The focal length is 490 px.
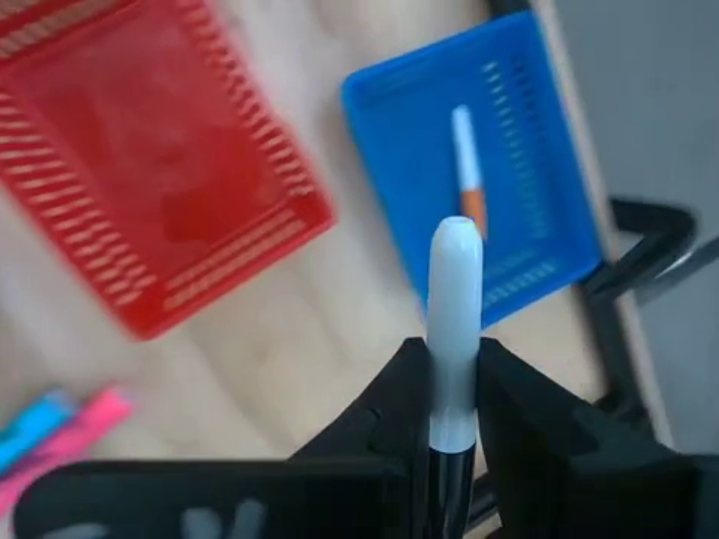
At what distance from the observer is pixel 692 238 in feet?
1.03

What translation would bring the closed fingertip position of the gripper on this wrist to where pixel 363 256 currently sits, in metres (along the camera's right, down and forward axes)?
(-0.018, -0.027, 0.203)

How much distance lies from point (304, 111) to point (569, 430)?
257mm

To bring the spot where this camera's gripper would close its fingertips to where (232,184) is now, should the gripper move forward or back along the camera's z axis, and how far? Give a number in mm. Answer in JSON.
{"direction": "forward", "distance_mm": 175}

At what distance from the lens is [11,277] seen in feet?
0.88

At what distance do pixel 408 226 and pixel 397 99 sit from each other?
7.8cm

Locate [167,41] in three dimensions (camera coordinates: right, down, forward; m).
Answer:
(-0.098, -0.118, 0.259)

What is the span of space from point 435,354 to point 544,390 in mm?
26

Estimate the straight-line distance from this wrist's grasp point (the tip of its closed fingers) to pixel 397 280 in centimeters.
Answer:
21.2

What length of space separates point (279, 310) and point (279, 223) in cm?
5.9

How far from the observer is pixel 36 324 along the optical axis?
0.28 meters

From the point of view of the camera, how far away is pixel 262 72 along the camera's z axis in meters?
0.28

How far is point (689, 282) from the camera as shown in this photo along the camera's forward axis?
1.46 m

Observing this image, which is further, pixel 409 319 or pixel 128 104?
pixel 409 319

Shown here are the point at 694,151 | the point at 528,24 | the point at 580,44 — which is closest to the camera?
the point at 528,24

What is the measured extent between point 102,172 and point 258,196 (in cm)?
7.9

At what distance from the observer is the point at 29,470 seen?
0.28 meters

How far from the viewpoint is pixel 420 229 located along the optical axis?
0.31 m

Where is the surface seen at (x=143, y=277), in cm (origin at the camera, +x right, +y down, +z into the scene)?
(-11.4, 0.4, 26.7)

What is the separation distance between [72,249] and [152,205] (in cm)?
5.6

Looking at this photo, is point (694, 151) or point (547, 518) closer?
point (547, 518)

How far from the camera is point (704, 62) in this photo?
4.260ft

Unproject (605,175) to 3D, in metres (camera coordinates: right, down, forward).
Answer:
(0.693, -0.264, 1.301)

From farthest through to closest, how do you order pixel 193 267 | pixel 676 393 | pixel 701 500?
pixel 676 393
pixel 193 267
pixel 701 500

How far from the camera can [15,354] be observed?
0.906 ft

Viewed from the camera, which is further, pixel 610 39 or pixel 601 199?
pixel 610 39

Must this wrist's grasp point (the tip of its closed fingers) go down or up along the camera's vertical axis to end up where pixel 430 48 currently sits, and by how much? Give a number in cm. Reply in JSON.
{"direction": "up", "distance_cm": 12.8}
